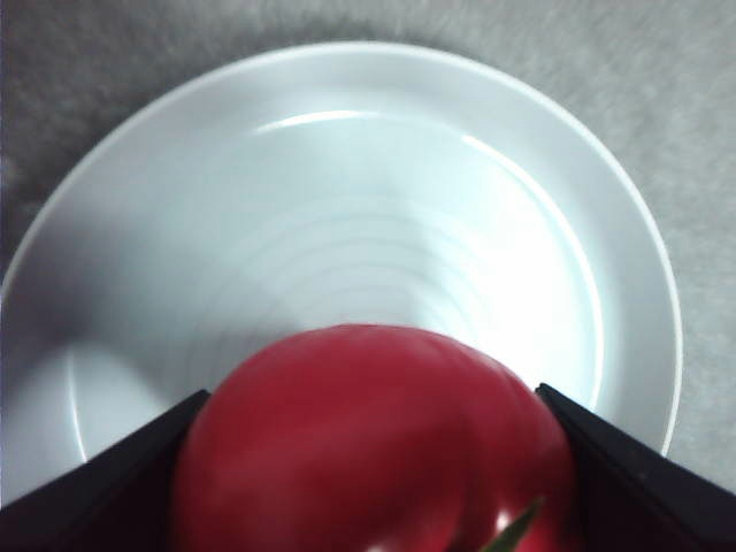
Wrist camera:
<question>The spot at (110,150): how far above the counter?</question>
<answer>1.5 centimetres</answer>
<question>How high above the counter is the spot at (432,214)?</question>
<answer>0.0 centimetres</answer>
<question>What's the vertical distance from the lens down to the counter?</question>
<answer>14.9 centimetres</answer>
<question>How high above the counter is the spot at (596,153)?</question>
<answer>1.9 centimetres</answer>
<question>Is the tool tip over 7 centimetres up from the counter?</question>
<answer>no</answer>
